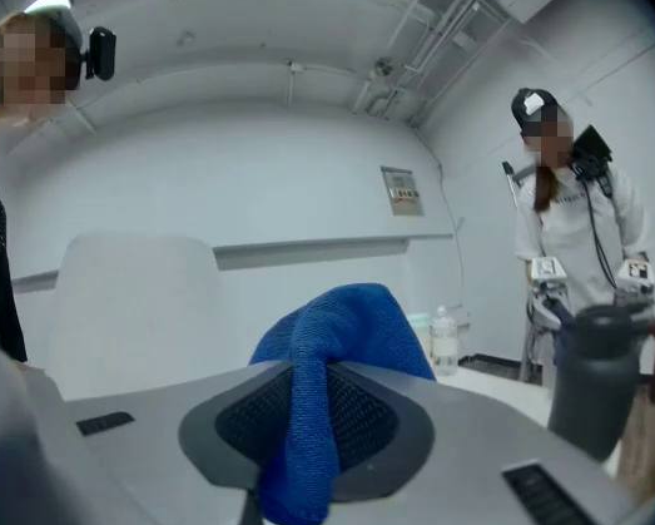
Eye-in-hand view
The camera sees pixel (283, 306) at a depth of 1.51 m.
The camera sees pixel (375, 198) at a depth of 1.78 m.
Comparing pixel (267, 237) and pixel (326, 323), the more distant object is pixel (267, 237).
The camera sees pixel (392, 259) at a depth of 1.87 m.
The picture puts pixel (332, 152) at a depth of 1.75 m.
